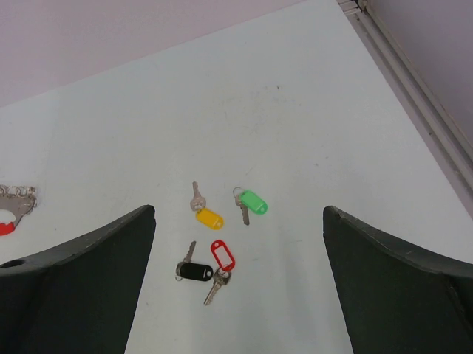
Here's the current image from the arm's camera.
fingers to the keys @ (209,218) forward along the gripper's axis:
146mm.
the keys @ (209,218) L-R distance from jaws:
Left by 44mm.
